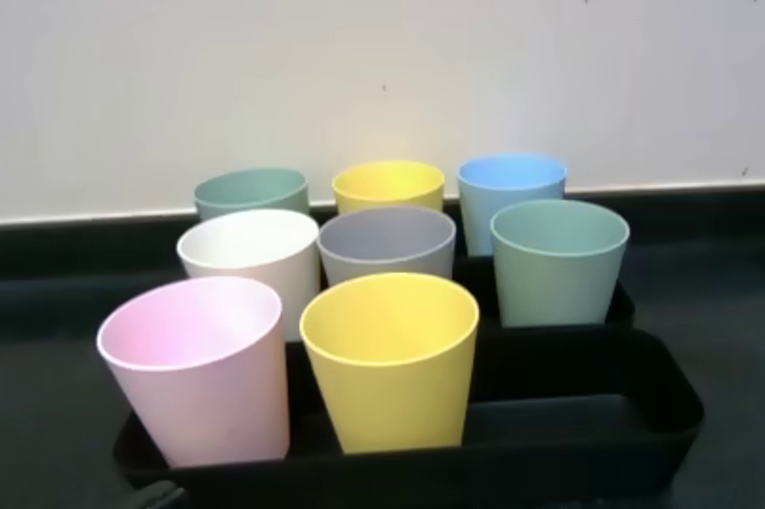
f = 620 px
Query: Which sits closer to the camera, the white cup at pixel (252, 244) or the pale pink cup at pixel (193, 336), in this frame? Use a full sentence.
Result: Measured from the camera, the closer of the white cup at pixel (252, 244) and the pale pink cup at pixel (193, 336) is the pale pink cup.
Query: How much jaw opening does the pale pink cup at pixel (193, 336) require? Use a full sentence.
Result: A grasp on the pale pink cup at pixel (193, 336) requires a jaw opening of about 6.6 centimetres.
Query: Length of the straight line joining the tray at pixel (584, 410) and the yellow cup at pixel (388, 323)? Use a full sentence.
Result: Measured point to point, the tray at pixel (584, 410) and the yellow cup at pixel (388, 323) are 12.1 centimetres apart.
